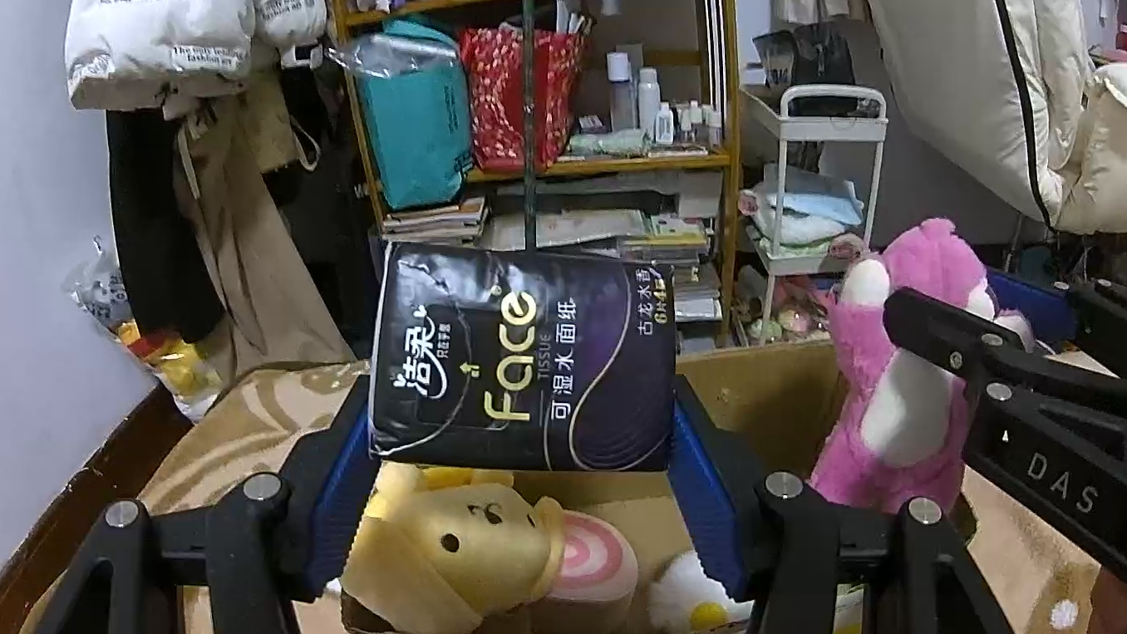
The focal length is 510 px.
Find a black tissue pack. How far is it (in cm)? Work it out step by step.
Position in the image: (504, 361)
Opposite edges: (374, 351), (674, 370)
Apparent size = sqrt((674 - 374)**2 + (370 - 351)**2) = 301 px
Actual size ~ 6.2 cm
Distance from the camera = focal length * actual size / apparent size = 510 * 6.2 / 301 = 10.5 cm
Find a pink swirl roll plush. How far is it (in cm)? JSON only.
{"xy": [587, 604], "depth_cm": 18.7}
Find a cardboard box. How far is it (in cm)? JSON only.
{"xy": [780, 394], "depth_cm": 25.6}
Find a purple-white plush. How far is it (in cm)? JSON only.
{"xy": [901, 431], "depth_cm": 12.5}
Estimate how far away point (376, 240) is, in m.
1.001
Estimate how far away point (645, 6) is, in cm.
101.1
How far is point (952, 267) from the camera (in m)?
0.123
